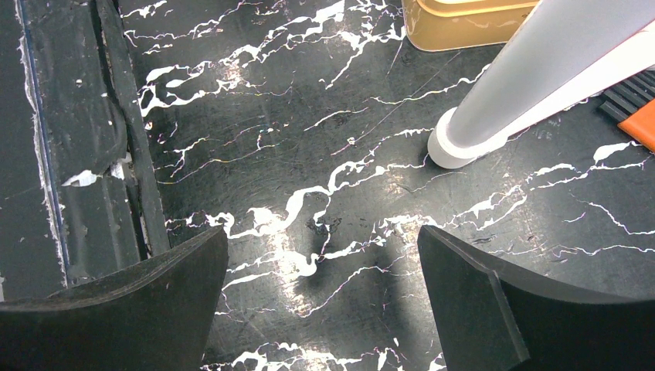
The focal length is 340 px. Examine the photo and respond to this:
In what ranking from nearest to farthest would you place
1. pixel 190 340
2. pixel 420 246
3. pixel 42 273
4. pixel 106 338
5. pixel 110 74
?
pixel 106 338
pixel 190 340
pixel 420 246
pixel 42 273
pixel 110 74

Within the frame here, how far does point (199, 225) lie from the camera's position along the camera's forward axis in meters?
0.266

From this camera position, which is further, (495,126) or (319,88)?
(319,88)

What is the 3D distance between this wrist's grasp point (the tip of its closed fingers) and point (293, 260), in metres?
0.113

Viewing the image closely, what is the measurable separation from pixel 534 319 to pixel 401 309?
7.26 inches

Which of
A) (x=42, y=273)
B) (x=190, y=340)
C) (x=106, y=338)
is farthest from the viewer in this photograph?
(x=42, y=273)

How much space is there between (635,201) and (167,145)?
35.9 centimetres

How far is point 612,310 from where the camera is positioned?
0.049m

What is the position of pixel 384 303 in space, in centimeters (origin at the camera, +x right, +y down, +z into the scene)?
(4.1, 8.3, 24.3)

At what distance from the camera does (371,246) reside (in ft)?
0.820

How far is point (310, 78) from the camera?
0.275 metres

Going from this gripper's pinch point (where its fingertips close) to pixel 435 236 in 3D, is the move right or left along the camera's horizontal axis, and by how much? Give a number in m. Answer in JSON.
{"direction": "right", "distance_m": 0.042}

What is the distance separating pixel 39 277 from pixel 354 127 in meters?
0.284

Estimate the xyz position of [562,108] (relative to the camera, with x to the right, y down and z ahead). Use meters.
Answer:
(0.164, -0.056, 0.232)

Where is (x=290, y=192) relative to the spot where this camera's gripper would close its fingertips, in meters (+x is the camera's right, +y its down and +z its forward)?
(-0.028, -0.016, 0.113)

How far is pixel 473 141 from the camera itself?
190 millimetres

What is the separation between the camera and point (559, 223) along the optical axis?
0.239 metres

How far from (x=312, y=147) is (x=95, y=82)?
210 mm

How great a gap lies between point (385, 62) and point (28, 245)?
0.332 m

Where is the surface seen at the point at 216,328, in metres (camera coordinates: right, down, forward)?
(-0.084, 0.106, 0.252)

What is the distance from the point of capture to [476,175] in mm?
250

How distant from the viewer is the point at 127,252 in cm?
27.2

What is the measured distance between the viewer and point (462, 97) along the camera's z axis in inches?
10.24

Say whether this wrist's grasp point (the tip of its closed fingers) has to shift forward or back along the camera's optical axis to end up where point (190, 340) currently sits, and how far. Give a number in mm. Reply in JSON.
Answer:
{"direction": "back", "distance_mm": 43}

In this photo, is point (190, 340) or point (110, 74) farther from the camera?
point (110, 74)

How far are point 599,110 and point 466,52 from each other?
107 mm

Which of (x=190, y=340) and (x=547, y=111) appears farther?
(x=547, y=111)
